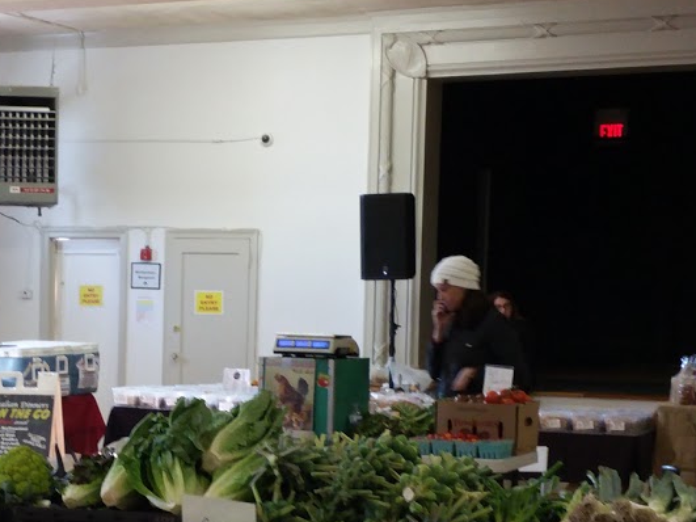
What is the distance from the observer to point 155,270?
11985mm

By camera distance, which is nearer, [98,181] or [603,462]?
[603,462]

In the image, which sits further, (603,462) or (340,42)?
(340,42)

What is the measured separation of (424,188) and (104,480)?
26.9ft

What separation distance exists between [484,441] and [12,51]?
778 centimetres

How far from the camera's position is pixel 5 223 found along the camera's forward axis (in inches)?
491

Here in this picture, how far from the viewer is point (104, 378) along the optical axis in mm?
12234

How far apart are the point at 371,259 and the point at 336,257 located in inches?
42.1

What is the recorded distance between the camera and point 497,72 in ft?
37.3

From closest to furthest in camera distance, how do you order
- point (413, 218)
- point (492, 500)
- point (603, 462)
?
point (492, 500) → point (603, 462) → point (413, 218)

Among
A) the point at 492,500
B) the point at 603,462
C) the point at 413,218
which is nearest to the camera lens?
the point at 492,500

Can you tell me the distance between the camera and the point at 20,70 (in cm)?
1250

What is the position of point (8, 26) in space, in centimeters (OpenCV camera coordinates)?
(-278, -193, 1197)

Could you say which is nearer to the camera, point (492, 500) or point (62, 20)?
point (492, 500)

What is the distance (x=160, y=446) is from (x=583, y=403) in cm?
785

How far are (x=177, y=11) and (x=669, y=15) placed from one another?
3.51 meters

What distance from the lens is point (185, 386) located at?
1006cm

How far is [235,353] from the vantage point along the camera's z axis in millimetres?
11779

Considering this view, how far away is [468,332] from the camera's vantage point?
7.30 meters

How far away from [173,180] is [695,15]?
4098mm

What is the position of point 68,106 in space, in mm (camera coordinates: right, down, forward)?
(-2351, -1305, 12350)

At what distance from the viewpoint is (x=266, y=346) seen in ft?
38.5

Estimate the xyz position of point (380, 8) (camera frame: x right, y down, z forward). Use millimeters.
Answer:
(221, -1864, 11226)
